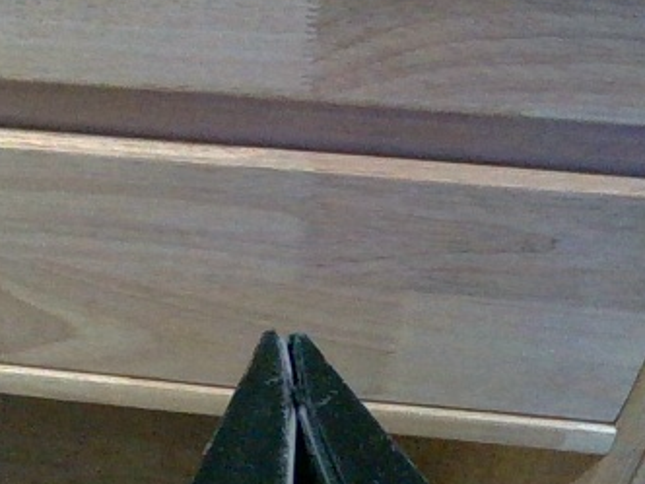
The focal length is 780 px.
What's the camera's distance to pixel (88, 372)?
37.1 cm

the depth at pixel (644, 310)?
34.7 cm

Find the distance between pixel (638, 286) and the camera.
33.9 cm

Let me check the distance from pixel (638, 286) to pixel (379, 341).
10.8 cm

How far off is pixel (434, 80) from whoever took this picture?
28.3 cm

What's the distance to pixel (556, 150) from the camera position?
31.1 cm

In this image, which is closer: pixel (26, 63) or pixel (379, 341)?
pixel (26, 63)

